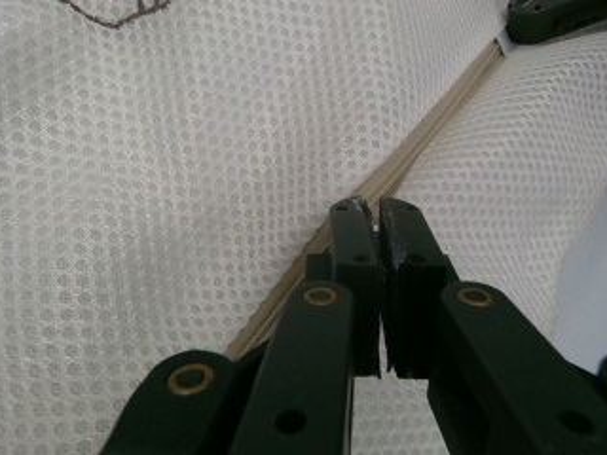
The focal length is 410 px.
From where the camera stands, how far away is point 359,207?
0.115 meters

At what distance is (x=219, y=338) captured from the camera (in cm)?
11.0

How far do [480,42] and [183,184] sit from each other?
15.5 centimetres

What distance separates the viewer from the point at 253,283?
0.120 m

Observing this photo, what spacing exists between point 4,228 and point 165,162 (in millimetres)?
39

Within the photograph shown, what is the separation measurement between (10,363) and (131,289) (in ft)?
0.091

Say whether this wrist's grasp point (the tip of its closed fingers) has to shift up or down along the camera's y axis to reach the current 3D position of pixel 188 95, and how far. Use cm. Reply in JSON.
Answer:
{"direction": "up", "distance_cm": 3.9}

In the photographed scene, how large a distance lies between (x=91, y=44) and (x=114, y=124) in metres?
0.021

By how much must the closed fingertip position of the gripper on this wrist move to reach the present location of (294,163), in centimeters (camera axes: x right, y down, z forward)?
(-2.0, -2.2, 2.3)

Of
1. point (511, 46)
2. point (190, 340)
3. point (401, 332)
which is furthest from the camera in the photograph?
point (511, 46)

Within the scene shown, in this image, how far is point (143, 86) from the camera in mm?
113

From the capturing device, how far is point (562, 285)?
0.181 metres

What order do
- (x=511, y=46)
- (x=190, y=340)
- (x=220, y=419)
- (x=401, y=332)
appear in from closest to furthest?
(x=220, y=419)
(x=401, y=332)
(x=190, y=340)
(x=511, y=46)

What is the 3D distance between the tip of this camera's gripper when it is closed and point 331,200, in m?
0.029

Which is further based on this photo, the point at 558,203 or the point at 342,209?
the point at 558,203

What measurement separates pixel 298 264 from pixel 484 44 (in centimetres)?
14.3

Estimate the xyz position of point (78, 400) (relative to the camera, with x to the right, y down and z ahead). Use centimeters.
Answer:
(-5.0, 3.9, 9.4)

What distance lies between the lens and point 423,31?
16.5cm

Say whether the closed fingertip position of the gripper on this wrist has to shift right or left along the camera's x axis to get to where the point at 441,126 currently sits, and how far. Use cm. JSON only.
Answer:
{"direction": "right", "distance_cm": 4.0}

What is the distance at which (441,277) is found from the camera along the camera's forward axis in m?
0.079

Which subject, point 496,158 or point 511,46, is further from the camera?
point 511,46

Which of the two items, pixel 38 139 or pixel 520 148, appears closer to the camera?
pixel 38 139

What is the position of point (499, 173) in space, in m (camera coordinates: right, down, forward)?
(0.073, -0.020, 0.149)

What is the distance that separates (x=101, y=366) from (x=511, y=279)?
14.0cm

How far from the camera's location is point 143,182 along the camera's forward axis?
0.107 meters

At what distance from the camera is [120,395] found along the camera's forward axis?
9.8 cm

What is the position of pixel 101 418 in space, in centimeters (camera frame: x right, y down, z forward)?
(-4.5, 4.3, 9.5)
